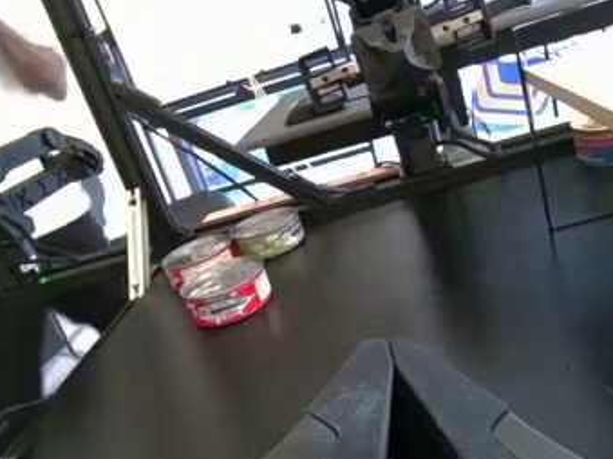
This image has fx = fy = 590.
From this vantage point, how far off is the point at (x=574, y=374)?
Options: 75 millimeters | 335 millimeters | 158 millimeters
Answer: 335 millimeters
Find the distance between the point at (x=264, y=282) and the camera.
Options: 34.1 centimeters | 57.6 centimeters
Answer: 57.6 centimeters
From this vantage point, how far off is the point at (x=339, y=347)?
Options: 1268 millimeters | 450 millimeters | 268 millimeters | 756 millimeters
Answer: 450 millimeters
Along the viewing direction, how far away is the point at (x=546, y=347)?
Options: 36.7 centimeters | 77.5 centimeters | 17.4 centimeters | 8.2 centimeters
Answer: 36.7 centimeters
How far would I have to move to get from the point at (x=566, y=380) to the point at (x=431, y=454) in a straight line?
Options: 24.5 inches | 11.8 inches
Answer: 11.8 inches
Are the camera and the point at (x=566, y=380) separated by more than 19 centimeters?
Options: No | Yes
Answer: Yes
